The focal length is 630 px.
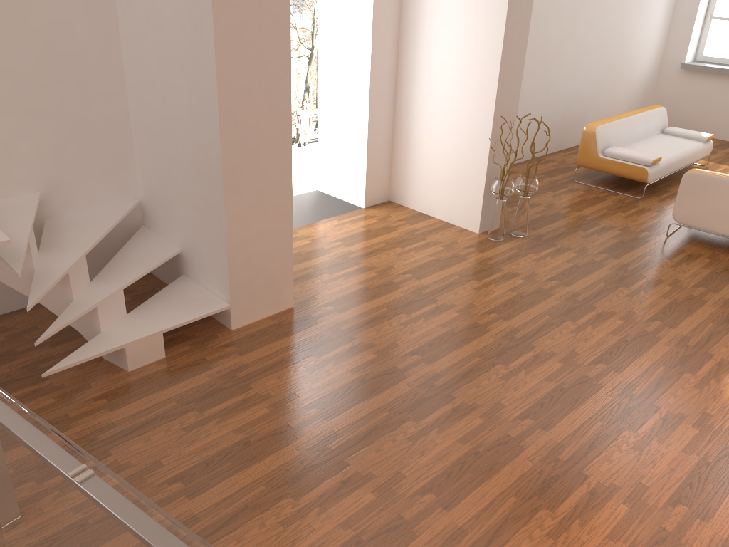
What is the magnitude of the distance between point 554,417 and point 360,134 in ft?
11.3

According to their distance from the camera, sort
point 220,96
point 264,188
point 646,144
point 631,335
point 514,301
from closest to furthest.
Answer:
point 220,96
point 264,188
point 631,335
point 514,301
point 646,144

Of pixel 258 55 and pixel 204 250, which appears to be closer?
pixel 258 55

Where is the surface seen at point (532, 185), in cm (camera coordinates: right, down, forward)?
(144, -75, 541)

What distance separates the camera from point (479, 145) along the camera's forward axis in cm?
541

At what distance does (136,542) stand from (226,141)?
2.37m

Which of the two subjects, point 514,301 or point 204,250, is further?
point 514,301

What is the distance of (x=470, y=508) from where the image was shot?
2780 mm

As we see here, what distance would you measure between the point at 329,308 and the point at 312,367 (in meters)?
0.72

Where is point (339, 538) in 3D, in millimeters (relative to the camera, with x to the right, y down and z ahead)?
(-104, 1093, 2610)

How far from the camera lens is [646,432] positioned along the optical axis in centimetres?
329

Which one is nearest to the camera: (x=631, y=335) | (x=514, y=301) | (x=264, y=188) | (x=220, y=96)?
(x=220, y=96)

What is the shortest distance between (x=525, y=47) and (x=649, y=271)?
6.86ft

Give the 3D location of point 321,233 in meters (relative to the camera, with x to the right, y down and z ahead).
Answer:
(-0.38, -0.35, 5.55)

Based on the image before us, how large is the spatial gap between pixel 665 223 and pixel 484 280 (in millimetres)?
2452

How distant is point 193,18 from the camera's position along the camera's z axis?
3348 millimetres

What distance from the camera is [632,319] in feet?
14.4

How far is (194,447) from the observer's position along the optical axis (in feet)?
10.0

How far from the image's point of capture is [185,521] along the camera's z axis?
8.71ft

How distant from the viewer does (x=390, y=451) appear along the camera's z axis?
122 inches

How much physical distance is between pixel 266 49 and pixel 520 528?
9.01 ft

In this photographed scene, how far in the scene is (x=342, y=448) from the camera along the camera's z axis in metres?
3.09

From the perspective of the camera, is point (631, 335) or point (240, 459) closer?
point (240, 459)
